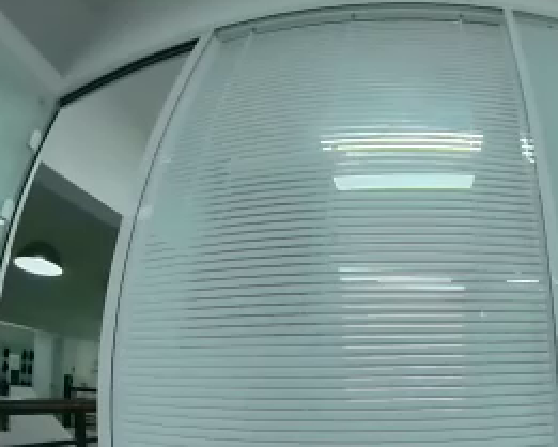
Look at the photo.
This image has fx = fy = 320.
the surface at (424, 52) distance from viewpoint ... 99.8 centimeters.
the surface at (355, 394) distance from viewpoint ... 57.3 centimeters.
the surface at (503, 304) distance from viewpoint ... 53.1 centimeters.
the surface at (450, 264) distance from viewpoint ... 62.2 centimeters.
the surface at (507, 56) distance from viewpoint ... 88.3 centimeters.
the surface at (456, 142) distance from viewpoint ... 77.4 centimeters.
